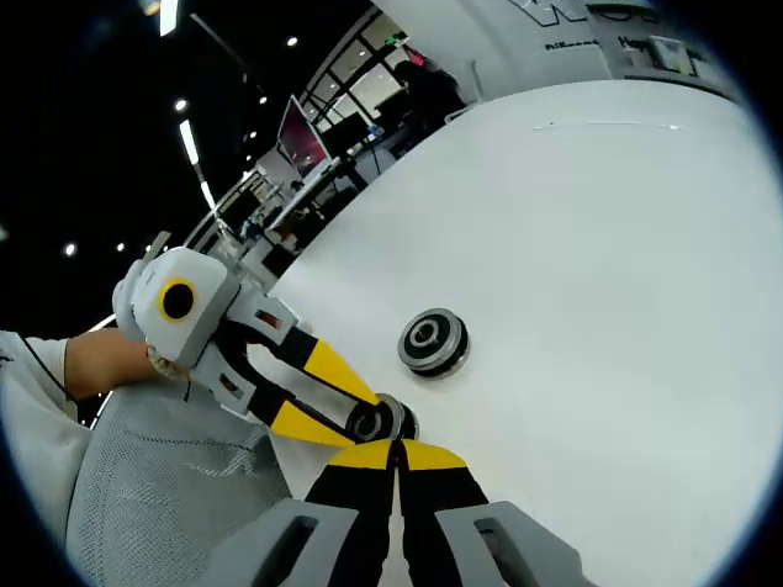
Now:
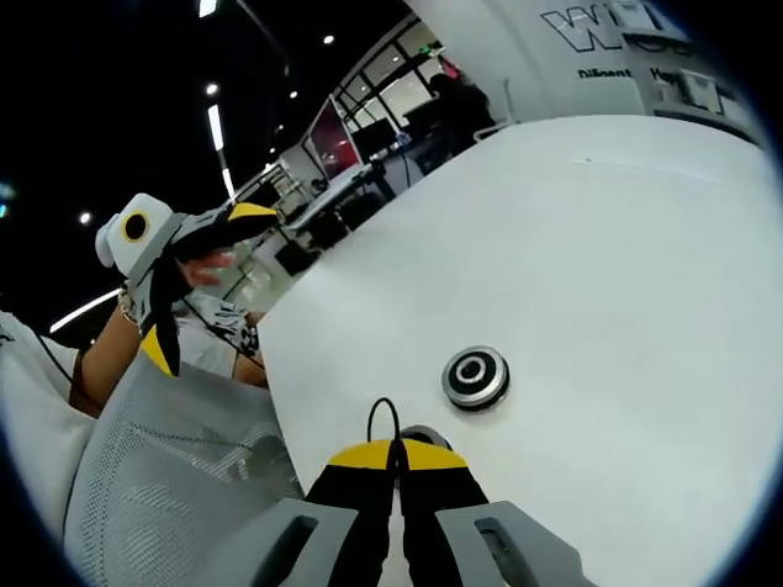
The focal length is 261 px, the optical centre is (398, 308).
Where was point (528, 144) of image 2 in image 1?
[492, 119]
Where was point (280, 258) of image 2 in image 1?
[266, 263]
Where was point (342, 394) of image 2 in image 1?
hidden
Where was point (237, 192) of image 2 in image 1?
[218, 204]
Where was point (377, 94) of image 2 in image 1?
[347, 90]
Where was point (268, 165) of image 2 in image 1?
[245, 173]
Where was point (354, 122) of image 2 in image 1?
[327, 120]
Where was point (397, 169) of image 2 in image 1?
[369, 160]
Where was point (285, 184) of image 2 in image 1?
[265, 189]
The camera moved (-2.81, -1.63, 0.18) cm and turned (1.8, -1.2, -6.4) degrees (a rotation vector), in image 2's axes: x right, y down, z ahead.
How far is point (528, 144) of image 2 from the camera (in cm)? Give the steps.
In image 1: (492, 119)
Lens distortion: too large to triangulate
Depth ≈ 46.7 cm
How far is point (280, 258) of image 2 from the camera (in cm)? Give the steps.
In image 1: (266, 263)
Lens distortion: too large to triangulate
Depth ≈ 276.9 cm
